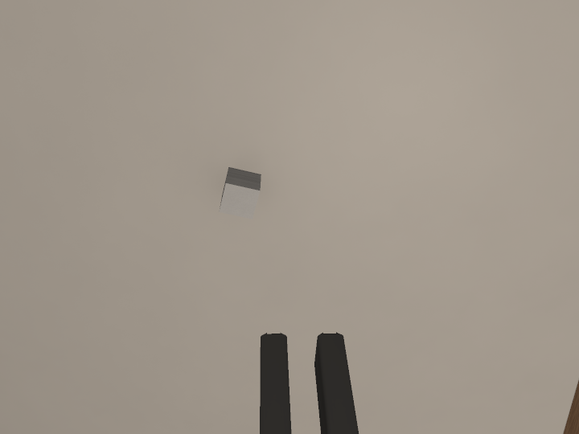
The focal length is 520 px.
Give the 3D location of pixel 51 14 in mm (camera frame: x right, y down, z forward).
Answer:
(-126, -108, 275)

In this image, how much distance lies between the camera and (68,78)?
0.29m

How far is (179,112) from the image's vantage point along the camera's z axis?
306mm

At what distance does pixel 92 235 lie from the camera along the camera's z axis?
352 mm

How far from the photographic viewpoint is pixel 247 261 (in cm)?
36.6

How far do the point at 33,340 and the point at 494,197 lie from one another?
357mm

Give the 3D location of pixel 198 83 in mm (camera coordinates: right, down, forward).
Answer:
(-52, -77, 297)

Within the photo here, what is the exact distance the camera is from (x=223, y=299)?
1.261 feet

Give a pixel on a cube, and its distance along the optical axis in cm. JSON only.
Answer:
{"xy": [240, 193], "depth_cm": 31.2}

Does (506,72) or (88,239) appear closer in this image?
(506,72)

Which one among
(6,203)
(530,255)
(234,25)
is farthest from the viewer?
(530,255)

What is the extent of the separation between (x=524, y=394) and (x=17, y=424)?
445mm

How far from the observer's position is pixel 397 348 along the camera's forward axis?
41.5cm

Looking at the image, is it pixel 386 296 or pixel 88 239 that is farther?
pixel 386 296

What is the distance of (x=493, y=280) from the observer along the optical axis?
1.243ft

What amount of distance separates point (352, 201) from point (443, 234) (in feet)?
0.23

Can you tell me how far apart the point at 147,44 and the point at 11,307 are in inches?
9.04

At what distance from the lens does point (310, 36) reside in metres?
0.28
